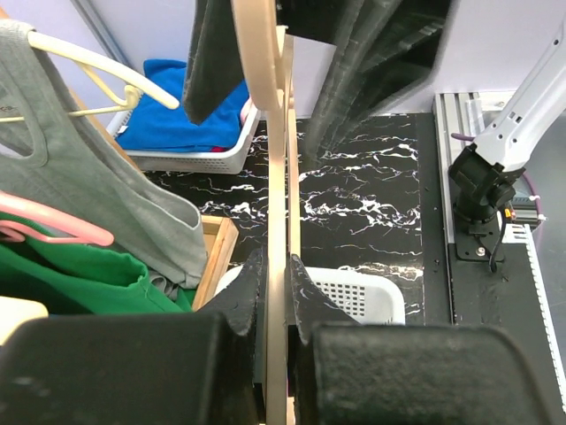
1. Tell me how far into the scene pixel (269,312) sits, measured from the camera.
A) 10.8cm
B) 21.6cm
A
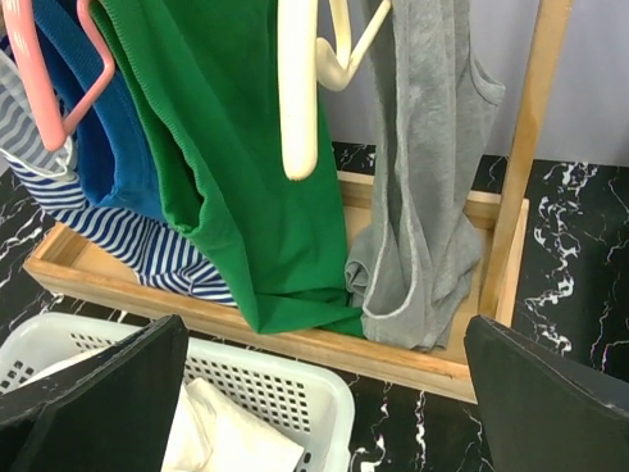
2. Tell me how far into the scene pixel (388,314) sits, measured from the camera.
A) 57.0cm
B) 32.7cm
B
